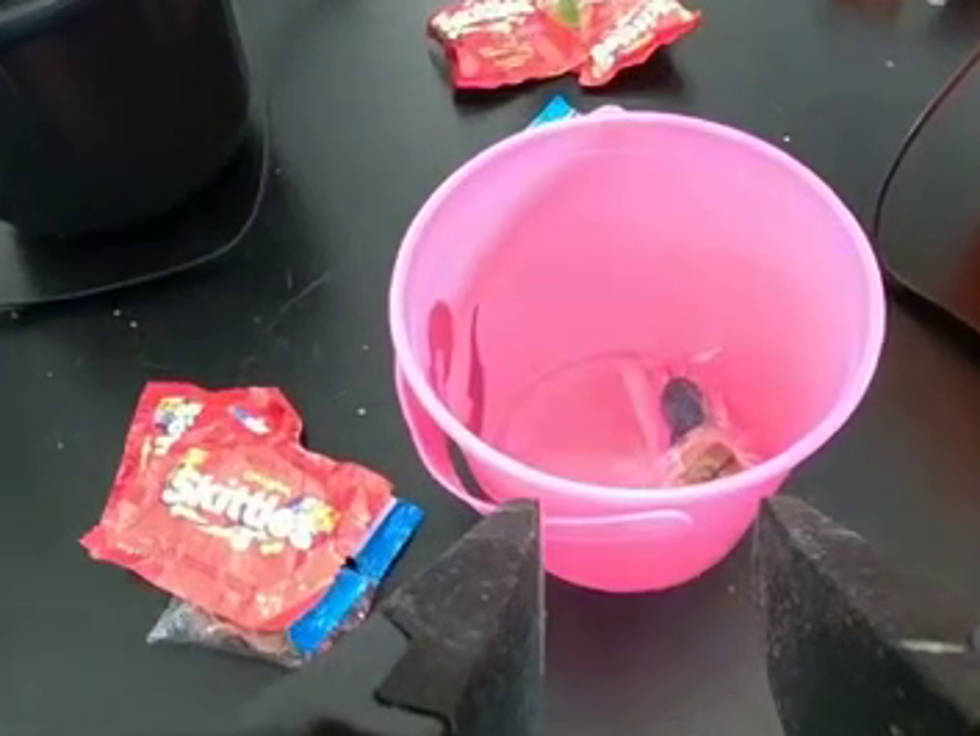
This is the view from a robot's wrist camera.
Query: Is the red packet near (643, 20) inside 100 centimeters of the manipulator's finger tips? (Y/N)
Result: Y
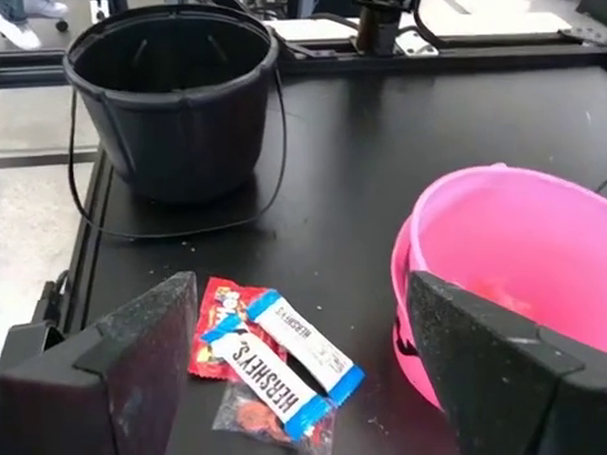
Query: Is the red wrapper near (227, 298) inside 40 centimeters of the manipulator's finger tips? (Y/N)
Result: Y
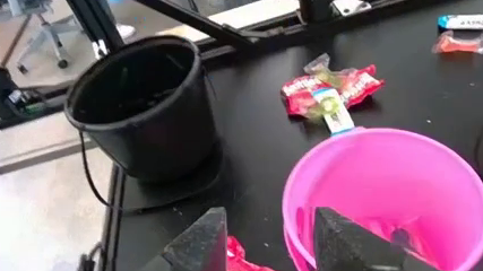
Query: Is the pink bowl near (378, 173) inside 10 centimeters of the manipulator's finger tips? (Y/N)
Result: N
